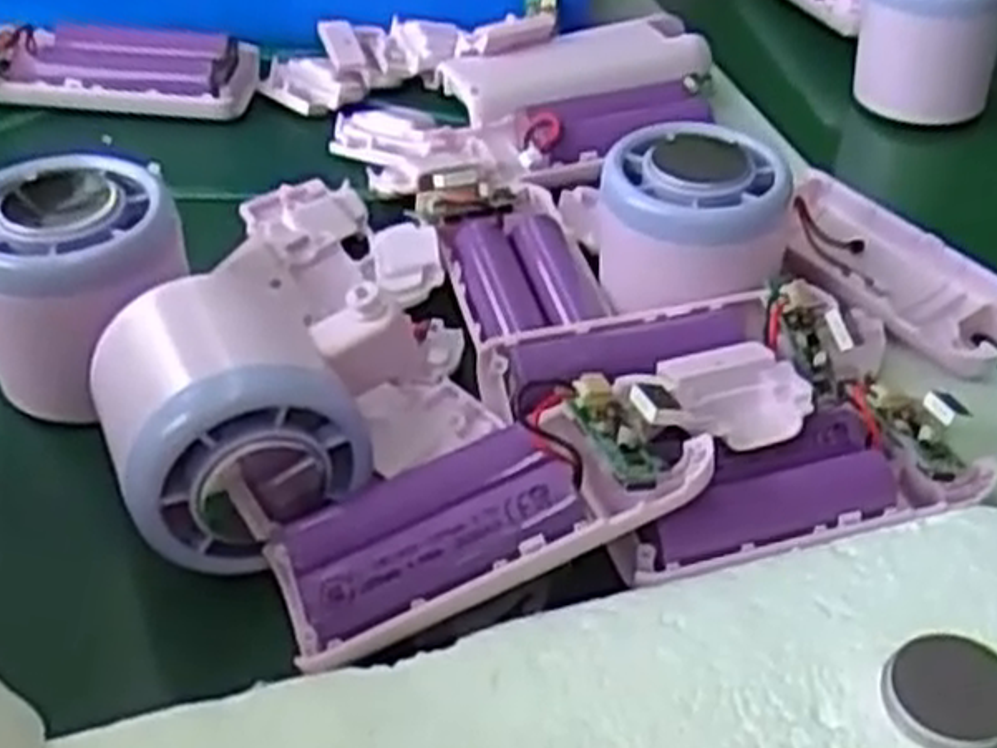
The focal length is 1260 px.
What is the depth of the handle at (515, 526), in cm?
29.7
